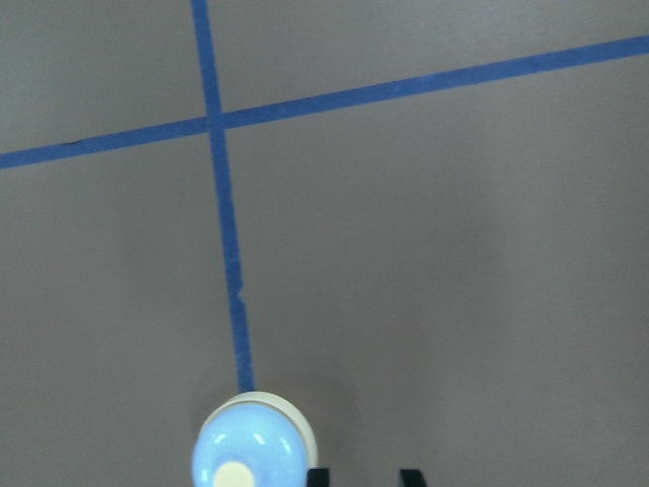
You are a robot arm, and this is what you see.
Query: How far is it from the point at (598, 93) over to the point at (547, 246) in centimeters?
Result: 8.5
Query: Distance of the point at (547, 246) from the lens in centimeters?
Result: 24.6
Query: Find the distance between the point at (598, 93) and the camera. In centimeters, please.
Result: 24.7
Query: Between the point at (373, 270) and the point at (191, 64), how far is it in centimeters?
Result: 16.7
